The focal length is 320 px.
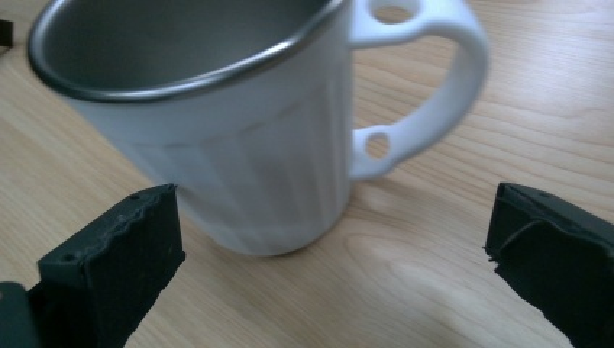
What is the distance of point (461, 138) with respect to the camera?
16.7 centimetres

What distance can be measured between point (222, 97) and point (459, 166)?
131mm

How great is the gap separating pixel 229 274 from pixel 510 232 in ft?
0.37

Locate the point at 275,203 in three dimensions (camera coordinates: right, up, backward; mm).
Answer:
(-11, -11, -111)

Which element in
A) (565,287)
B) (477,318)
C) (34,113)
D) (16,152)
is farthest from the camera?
(34,113)

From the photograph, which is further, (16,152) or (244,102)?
(16,152)

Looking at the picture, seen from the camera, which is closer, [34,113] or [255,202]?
[255,202]

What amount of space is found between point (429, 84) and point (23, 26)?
1.313ft

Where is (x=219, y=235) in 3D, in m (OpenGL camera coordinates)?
(-0.037, -0.026, -0.133)

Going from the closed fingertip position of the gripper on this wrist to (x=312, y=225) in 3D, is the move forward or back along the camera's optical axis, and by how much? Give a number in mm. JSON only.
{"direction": "forward", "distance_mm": 21}

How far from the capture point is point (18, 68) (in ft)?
0.91

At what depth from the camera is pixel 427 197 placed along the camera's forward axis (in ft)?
0.49

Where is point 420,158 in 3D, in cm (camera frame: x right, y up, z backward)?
(6.0, 0.8, -16.4)

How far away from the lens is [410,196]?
0.502 ft

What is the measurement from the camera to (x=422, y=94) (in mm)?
189

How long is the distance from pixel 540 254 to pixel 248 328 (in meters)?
0.11

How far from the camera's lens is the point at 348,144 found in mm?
120

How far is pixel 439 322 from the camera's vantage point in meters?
0.12

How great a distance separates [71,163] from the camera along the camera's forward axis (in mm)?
202

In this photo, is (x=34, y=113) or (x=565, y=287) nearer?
(x=565, y=287)

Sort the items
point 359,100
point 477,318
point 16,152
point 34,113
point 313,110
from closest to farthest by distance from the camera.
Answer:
1. point 313,110
2. point 477,318
3. point 359,100
4. point 16,152
5. point 34,113

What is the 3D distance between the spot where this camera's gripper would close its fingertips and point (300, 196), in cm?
1.1

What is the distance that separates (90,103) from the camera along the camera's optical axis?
0.229 feet

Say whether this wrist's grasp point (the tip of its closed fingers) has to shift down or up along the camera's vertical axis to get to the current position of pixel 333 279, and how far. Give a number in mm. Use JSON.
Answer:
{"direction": "down", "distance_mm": 39}

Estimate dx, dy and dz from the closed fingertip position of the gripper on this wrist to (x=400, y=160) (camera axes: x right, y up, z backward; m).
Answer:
(0.030, 0.012, -0.018)

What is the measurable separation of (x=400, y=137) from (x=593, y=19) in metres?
0.19

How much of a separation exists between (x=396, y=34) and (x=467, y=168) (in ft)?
0.30
